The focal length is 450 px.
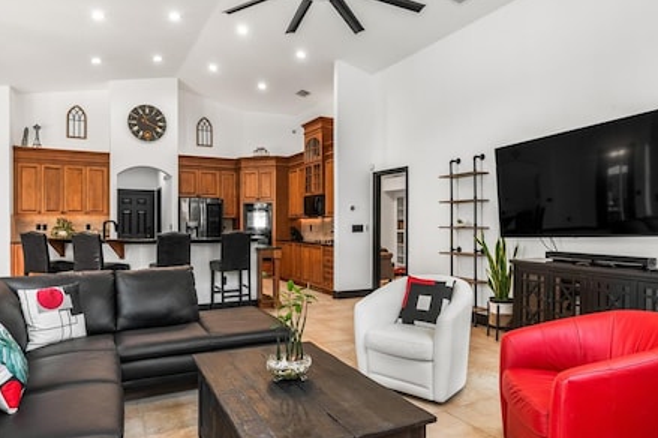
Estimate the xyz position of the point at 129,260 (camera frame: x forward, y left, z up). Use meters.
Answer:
(5.87, 2.63, -0.55)

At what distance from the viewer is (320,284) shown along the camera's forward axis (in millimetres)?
8036

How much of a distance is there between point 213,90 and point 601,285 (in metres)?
7.51

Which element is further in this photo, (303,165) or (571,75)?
(303,165)

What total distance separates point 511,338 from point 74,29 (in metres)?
6.25

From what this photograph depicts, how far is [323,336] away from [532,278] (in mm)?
2243

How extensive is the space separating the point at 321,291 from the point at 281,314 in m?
5.98

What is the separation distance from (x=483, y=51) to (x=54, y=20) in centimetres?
525

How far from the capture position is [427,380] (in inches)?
118

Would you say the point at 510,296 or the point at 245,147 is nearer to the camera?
the point at 510,296

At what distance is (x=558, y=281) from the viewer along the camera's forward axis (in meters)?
4.03

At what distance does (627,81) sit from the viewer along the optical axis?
4.05m

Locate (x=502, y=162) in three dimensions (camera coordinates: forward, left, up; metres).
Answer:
(4.88, -1.90, 0.61)

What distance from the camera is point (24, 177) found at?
773cm

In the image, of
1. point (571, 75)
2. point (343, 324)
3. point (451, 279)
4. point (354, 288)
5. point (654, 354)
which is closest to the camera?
point (654, 354)

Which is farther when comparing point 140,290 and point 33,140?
point 33,140

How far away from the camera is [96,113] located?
8488 millimetres

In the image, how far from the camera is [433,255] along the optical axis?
6299 mm

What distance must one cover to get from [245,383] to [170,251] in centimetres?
372

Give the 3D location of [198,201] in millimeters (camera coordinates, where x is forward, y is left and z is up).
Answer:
(8702, 2544, 328)

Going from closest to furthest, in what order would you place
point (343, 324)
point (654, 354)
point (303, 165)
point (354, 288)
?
point (654, 354) → point (343, 324) → point (354, 288) → point (303, 165)

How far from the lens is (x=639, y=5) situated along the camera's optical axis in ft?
12.9

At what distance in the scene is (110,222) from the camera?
7.97 metres
